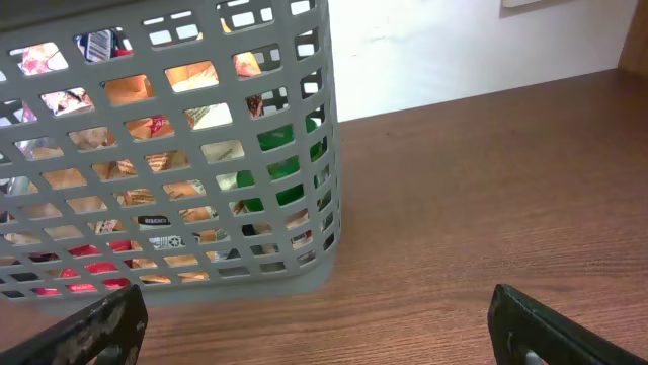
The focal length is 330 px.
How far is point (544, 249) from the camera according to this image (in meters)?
0.295

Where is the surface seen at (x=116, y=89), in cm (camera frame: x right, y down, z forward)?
(-11.2, -5.0, 17.9)

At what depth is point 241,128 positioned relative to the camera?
187 mm

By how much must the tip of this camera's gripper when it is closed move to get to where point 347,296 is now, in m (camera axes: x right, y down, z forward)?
(0.024, 0.068, 0.197)

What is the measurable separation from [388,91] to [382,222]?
0.310 meters

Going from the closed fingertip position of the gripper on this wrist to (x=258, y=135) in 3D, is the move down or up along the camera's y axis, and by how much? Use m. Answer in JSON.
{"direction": "up", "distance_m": 0.063}

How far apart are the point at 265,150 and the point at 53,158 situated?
12.9cm

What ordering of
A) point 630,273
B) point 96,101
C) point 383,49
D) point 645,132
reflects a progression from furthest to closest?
point 383,49, point 645,132, point 630,273, point 96,101

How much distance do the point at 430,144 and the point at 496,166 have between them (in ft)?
0.333

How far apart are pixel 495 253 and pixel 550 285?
0.048 meters

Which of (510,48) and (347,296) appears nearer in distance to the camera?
(347,296)

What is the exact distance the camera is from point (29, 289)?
0.292 m

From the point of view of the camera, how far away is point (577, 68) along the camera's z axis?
1.924ft

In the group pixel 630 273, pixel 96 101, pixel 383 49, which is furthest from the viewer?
pixel 383 49

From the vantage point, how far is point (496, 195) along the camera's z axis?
14.47 inches

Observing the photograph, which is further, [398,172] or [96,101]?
[398,172]

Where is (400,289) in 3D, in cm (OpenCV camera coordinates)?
(7.0, 9.5, 28.8)

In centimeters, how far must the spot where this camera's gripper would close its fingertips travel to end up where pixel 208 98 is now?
12.7

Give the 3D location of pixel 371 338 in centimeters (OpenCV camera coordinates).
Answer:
(3.9, 12.3, 25.7)

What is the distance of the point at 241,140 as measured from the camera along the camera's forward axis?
0.628 feet

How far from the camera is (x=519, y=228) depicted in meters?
0.320

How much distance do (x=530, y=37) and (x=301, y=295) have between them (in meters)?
0.568

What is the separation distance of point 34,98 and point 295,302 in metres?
0.235

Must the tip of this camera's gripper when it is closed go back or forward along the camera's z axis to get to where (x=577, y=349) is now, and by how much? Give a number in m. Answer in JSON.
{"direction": "back", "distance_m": 0.035}

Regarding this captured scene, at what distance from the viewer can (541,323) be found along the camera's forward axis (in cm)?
6.9

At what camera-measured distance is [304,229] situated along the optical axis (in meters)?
0.251

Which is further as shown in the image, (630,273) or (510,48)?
(510,48)
